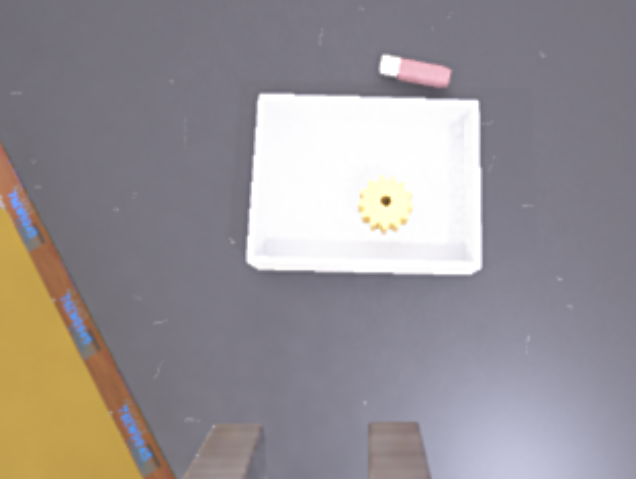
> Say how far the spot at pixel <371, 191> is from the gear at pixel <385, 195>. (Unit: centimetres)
It comes to 1.0 centimetres.
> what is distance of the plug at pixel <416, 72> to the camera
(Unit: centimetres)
The camera is 38.5 centimetres from the plug at pixel <416, 72>.
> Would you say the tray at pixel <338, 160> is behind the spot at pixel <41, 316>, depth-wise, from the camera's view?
No
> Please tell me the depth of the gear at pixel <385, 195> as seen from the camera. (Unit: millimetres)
Close to 355 millimetres.
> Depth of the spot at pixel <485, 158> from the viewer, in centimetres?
The camera is 37.9 centimetres from the spot at pixel <485, 158>.
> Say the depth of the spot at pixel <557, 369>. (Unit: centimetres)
It's 34.8 centimetres away.
